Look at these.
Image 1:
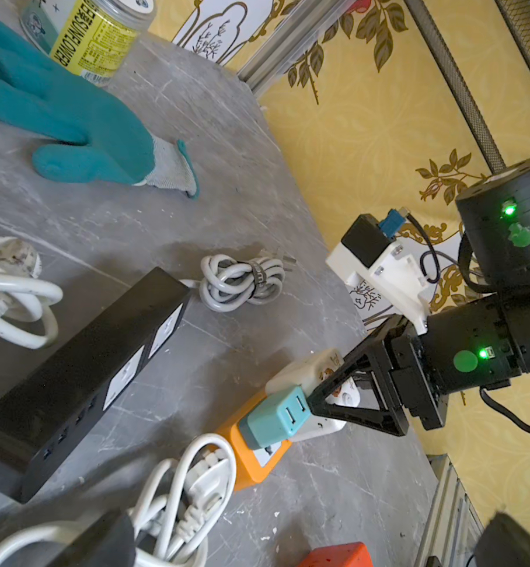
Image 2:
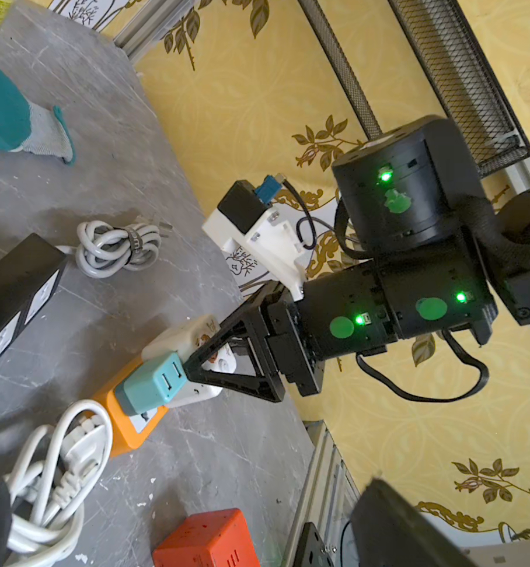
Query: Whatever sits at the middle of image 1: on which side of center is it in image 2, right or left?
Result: left
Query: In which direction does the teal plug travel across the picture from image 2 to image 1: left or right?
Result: right
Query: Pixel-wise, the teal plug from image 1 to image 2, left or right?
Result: left
